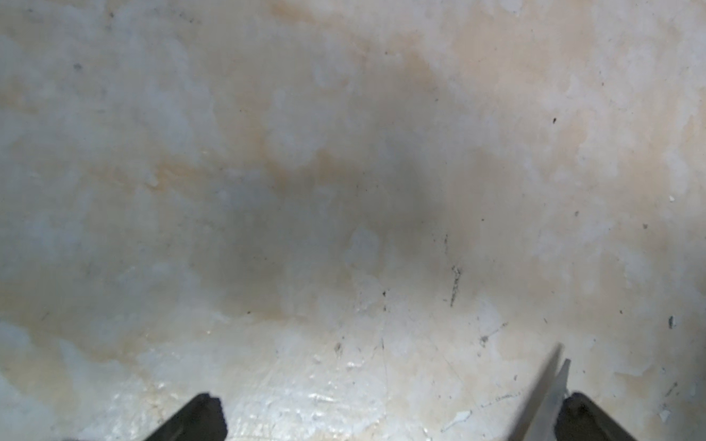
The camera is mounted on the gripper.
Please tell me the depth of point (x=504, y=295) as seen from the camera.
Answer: Somewhere near 0.156 meters.
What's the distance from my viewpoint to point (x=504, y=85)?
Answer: 0.155 meters.
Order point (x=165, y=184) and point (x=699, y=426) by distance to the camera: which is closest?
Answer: Point (x=165, y=184) is nearer.
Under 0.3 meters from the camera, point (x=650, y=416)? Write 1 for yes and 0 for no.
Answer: 1
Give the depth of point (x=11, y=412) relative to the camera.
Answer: I'd estimate 0.132 meters.
